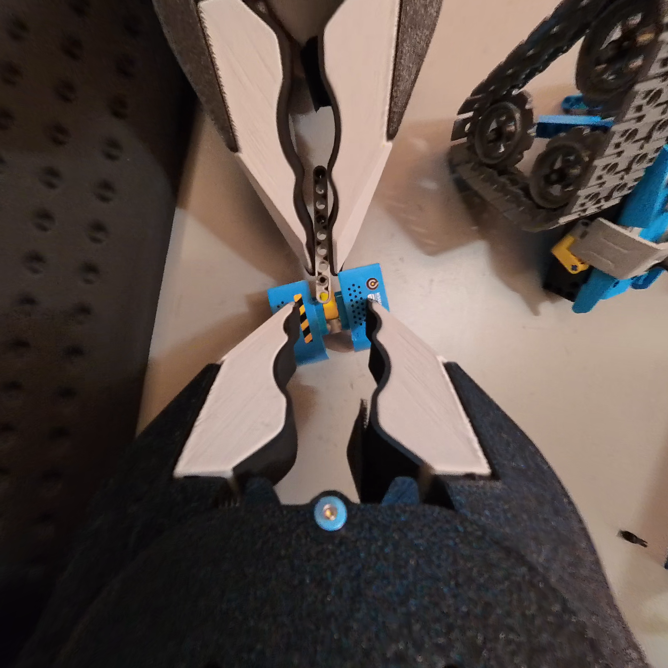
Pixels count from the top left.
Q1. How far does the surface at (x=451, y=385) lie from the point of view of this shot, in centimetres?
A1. The surface at (x=451, y=385) has a depth from the camera of 8.4 centimetres.

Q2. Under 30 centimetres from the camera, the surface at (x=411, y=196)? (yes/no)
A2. yes

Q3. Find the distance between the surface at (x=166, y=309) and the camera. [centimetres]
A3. The surface at (x=166, y=309) appears at a camera distance of 16.8 centimetres.

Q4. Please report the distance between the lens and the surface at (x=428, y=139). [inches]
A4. From the lens, the surface at (x=428, y=139) is about 7.6 inches away.

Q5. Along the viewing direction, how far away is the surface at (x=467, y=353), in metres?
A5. The distance from the camera to the surface at (x=467, y=353) is 0.205 metres.

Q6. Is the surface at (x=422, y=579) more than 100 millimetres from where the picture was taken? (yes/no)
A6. no

